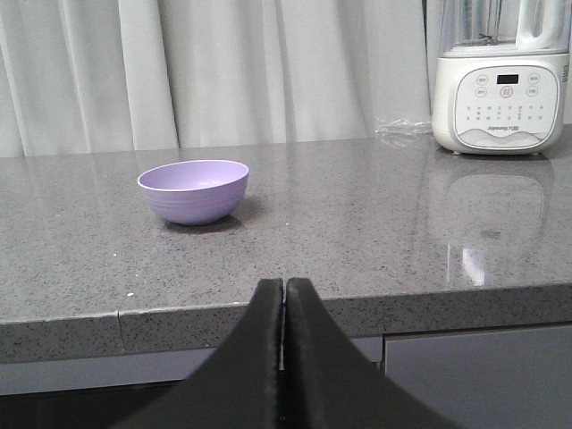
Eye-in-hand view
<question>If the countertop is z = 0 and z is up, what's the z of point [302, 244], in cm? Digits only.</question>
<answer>0.0</answer>
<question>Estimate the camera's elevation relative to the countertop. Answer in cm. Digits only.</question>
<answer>20.3</answer>
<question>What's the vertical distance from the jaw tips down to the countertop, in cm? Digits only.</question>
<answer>13.4</answer>
